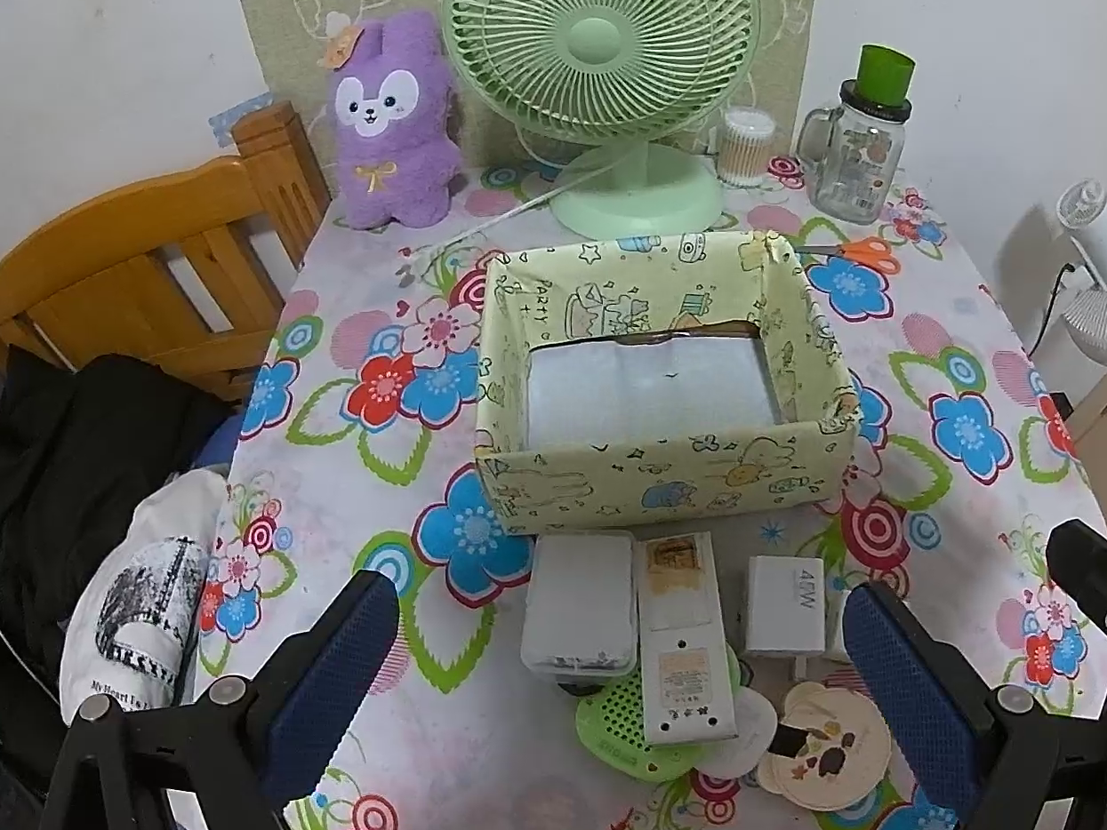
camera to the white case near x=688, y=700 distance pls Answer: ~23.6 centimeters
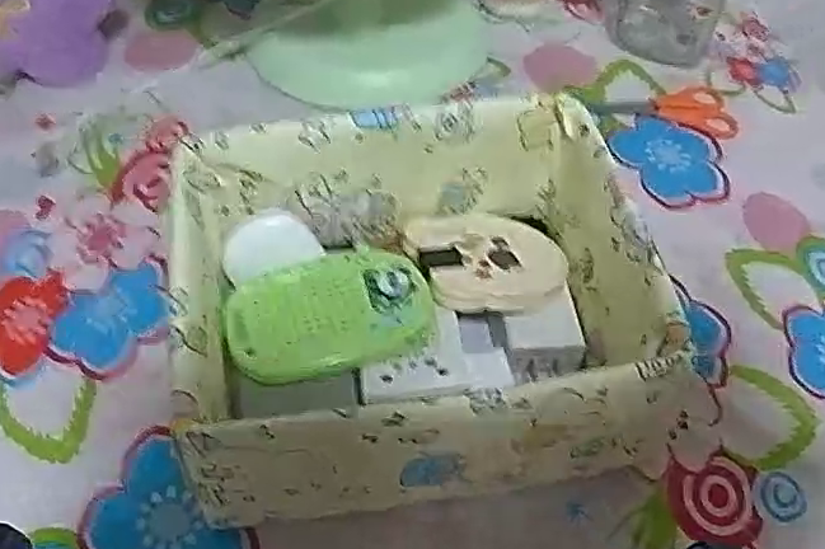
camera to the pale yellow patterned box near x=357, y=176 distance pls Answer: ~37.1 centimeters
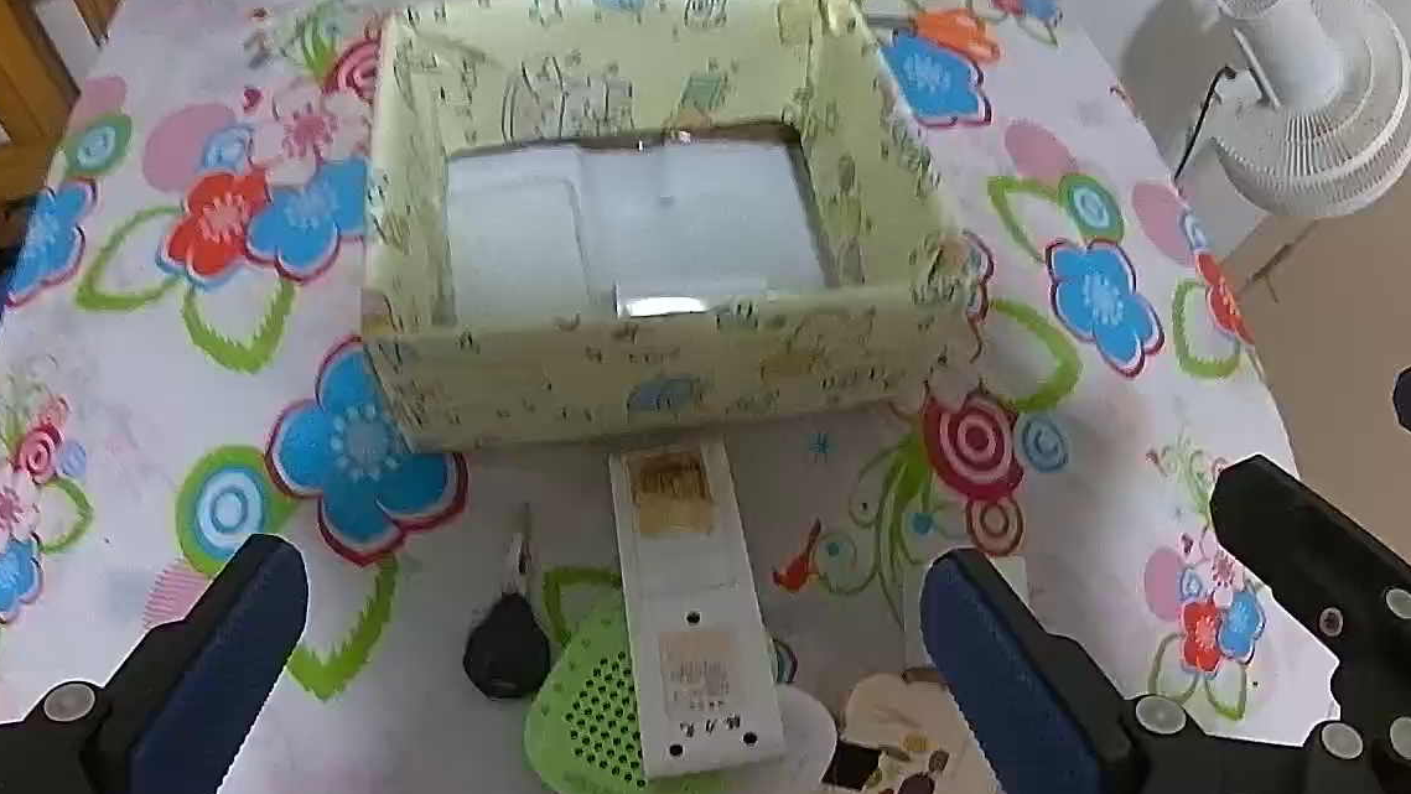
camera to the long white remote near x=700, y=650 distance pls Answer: ~22.6 centimeters
